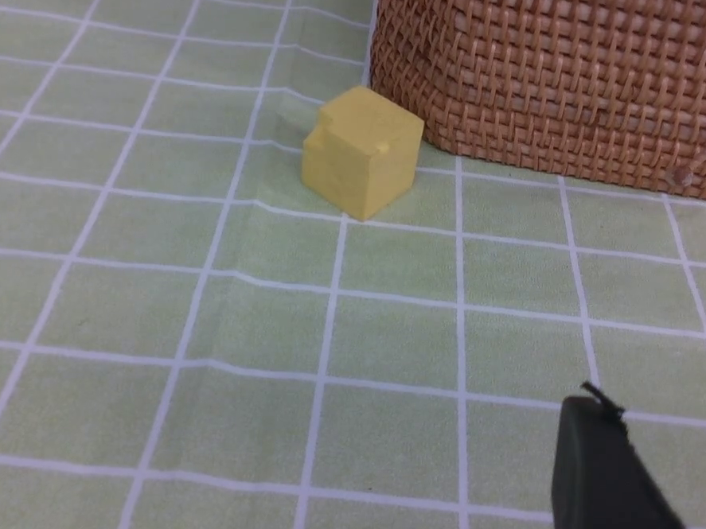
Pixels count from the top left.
Question: Where along the depth axis is the spot at (250, 169), counting from the camera, in centimeters? Tell me briefly.
Answer: The depth is 31.3 cm.

Question: If you measured straight from the spot at (555, 240) to the spot at (54, 410) with a ruler, what would you get, in centimeters? Tell me briefly.
Answer: Close to 20.0 cm.

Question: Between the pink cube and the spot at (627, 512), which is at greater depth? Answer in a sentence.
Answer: I can't tell, because I don't see any pink cube.

